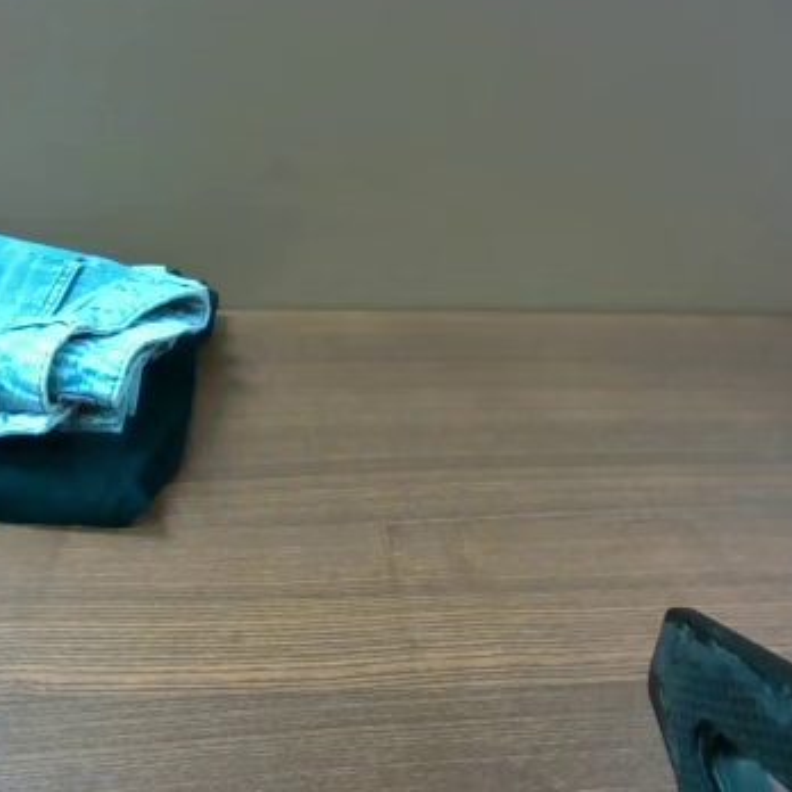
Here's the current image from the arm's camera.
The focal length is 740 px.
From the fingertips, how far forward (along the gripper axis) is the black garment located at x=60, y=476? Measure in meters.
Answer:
approximately 0.246 m
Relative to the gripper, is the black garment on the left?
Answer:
yes
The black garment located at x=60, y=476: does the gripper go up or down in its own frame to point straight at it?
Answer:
down
